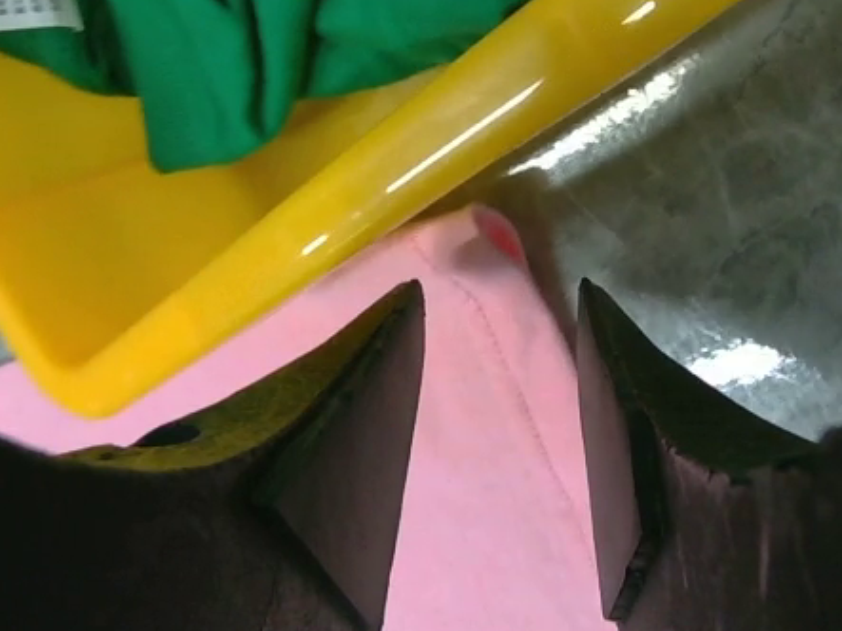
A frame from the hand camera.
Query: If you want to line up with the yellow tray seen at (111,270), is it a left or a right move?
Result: left
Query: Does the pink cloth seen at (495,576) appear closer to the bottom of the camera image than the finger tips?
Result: yes
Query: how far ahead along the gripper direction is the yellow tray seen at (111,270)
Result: 1.2cm
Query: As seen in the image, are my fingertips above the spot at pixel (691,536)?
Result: yes
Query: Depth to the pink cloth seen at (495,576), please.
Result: 20.3cm
